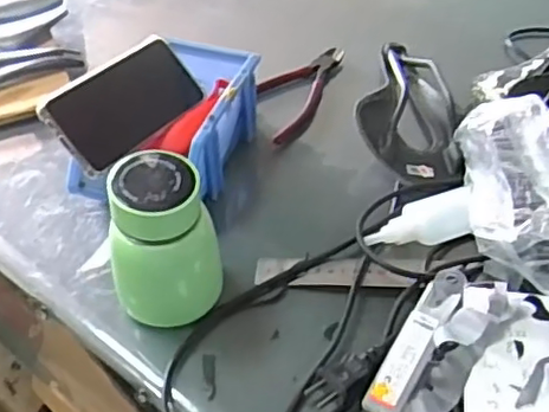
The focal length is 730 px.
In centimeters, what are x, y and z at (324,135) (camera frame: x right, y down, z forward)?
(5.3, -7.4, 77.3)

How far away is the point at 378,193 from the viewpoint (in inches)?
25.83

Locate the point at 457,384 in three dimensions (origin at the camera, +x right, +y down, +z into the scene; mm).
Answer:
(124, 121, 494)

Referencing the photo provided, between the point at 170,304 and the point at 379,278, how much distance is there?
163 mm

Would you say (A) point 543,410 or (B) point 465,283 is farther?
(B) point 465,283

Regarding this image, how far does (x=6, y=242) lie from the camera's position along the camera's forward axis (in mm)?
625

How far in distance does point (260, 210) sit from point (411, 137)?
0.529ft

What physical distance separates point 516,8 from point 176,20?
1.344ft

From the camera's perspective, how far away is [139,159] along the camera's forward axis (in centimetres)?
50.9

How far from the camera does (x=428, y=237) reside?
59.4cm

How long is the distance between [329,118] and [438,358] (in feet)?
1.155

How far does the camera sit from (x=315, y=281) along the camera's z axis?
1.863ft

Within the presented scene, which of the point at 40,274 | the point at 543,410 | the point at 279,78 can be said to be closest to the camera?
the point at 543,410

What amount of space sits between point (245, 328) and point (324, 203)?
0.671 ft

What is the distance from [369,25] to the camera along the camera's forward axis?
2.923 ft

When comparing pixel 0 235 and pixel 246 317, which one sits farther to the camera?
pixel 0 235

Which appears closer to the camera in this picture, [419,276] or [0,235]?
[419,276]

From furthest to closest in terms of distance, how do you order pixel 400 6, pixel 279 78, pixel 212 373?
pixel 400 6, pixel 279 78, pixel 212 373

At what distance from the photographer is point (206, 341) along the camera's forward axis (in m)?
0.539

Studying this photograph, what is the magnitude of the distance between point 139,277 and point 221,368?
0.090 m

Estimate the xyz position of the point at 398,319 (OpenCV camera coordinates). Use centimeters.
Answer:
(9.1, 8.3, 53.6)

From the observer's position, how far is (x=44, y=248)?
2.021 feet

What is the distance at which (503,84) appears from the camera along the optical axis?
0.724m
